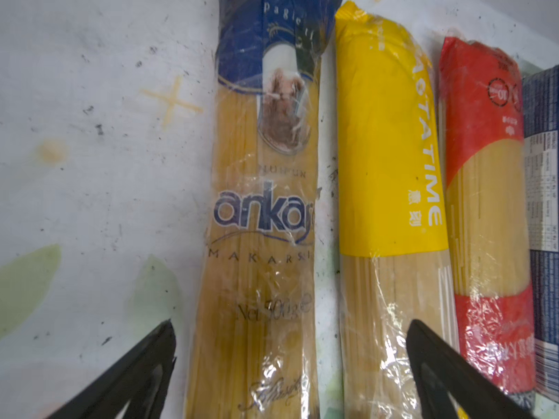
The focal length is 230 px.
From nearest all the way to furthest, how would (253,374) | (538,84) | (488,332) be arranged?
(253,374)
(488,332)
(538,84)

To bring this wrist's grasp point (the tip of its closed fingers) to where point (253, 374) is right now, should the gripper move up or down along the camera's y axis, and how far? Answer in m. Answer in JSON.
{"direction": "down", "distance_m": 0.021}

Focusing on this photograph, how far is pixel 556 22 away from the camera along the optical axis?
0.216 m

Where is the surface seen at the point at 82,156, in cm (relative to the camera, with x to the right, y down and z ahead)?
(-9.9, -2.5, 12.6)

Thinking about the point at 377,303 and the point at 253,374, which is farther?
the point at 377,303

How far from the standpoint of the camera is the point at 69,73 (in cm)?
12.6

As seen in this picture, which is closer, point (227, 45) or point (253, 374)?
point (253, 374)

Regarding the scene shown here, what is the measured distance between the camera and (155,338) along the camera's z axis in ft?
0.284

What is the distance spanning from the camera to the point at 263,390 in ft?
0.352

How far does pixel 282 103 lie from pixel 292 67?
0.071 feet

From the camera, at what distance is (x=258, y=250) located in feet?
0.372

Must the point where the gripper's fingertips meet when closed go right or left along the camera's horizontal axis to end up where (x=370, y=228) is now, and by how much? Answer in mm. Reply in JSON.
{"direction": "right", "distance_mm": 51}

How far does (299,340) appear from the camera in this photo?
4.59 inches

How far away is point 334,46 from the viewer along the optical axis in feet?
0.540

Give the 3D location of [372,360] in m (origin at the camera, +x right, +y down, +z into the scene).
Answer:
(0.057, 0.085, 0.140)

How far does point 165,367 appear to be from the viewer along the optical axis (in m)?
0.092

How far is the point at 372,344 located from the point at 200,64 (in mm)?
188

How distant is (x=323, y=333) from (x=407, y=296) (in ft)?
0.190

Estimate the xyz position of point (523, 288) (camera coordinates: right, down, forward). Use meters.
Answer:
(0.186, 0.057, 0.168)

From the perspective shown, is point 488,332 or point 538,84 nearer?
point 488,332

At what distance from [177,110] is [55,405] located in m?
0.149

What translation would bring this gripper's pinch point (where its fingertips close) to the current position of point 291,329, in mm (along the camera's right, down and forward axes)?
(0, 6, 19)

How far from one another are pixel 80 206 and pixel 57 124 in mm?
40

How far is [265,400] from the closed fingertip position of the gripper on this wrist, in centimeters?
3.6

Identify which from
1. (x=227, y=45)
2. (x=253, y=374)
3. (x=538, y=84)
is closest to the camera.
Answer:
(x=253, y=374)

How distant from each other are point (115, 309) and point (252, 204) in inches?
3.42

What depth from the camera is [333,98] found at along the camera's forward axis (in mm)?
164
